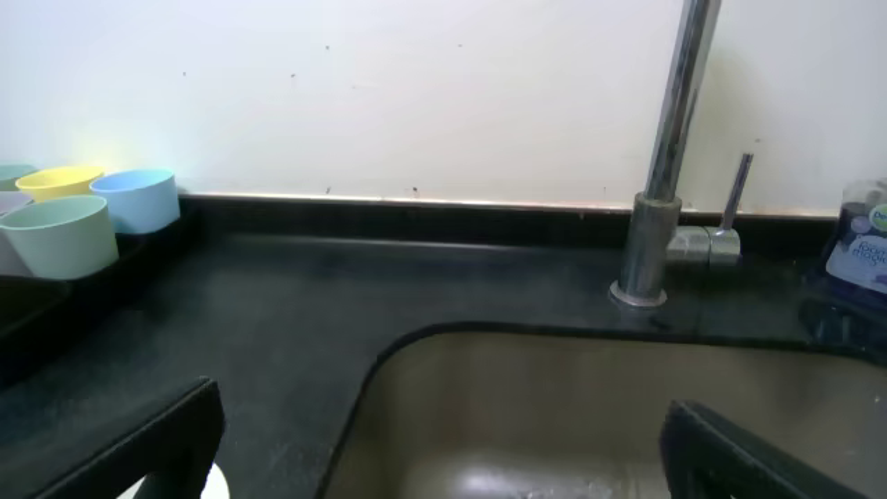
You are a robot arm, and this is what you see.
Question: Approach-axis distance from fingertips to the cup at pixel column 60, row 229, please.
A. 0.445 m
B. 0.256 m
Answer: B

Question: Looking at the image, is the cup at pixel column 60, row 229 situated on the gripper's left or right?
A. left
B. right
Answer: A

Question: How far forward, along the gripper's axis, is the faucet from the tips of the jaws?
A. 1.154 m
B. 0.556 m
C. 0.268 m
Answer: C

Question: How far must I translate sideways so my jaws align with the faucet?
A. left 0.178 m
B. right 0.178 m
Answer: B

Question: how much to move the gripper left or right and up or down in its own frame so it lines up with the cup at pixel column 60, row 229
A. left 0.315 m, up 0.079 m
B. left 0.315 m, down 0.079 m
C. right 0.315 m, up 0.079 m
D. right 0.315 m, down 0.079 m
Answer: B

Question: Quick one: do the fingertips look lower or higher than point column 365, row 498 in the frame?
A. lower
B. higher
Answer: B

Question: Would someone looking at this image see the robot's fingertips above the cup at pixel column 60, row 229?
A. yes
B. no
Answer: B

